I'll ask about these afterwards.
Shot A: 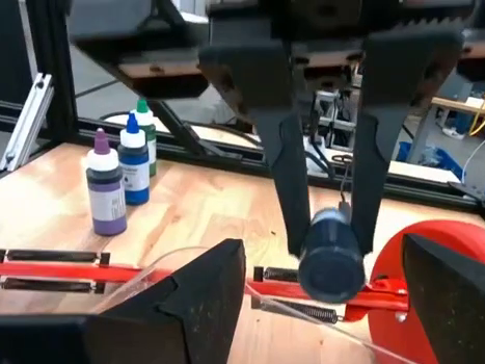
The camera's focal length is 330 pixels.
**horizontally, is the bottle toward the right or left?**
left

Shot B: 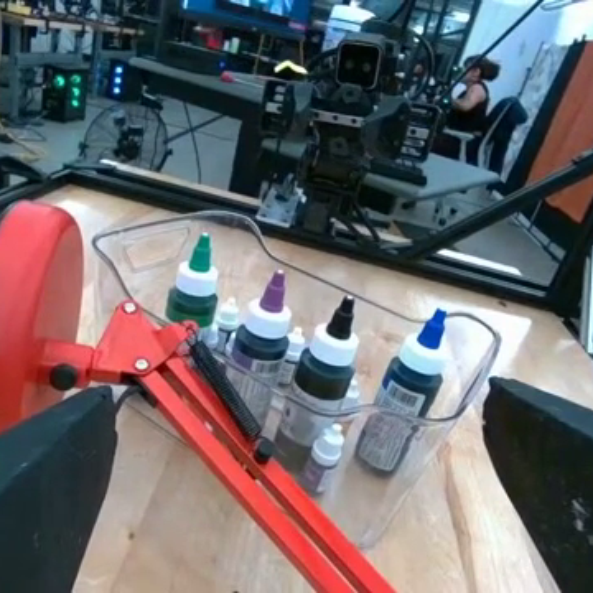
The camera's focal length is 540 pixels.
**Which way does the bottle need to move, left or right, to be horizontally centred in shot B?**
left

